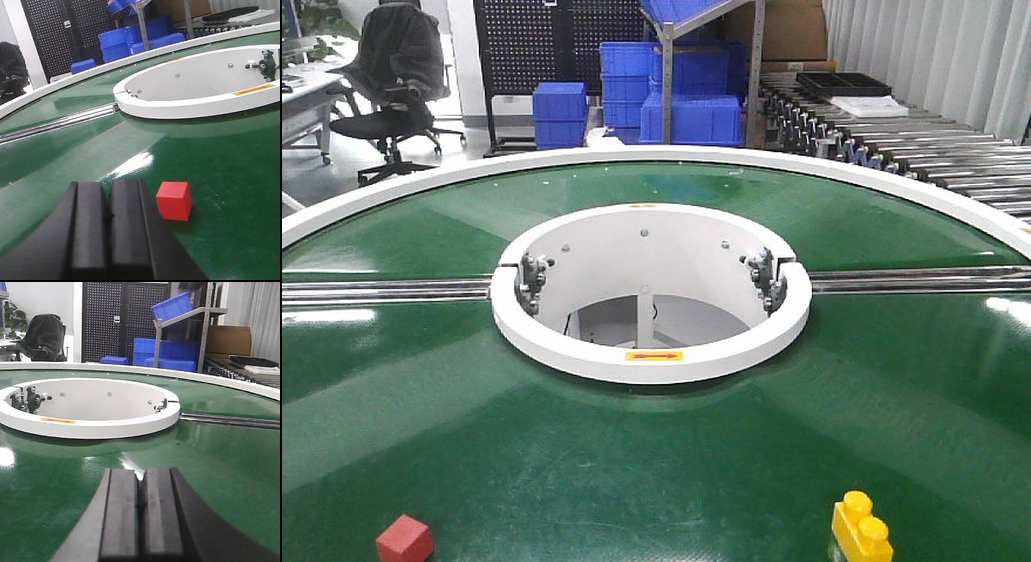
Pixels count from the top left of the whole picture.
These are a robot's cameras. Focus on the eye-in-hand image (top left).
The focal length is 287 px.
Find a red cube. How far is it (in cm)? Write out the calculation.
Pixel: (175, 200)
Opposite edges: (174, 181), (174, 220)
Size in pixels = 220 − 181 = 39 px
Actual size ≈ 4.8 cm
Distance from the camera = focal length × actual size ÷ size in pixels = 287 × 4.8 ÷ 39 = 35.3 cm
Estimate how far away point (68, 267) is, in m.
0.073
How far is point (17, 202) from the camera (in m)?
0.510
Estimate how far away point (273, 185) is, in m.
0.380
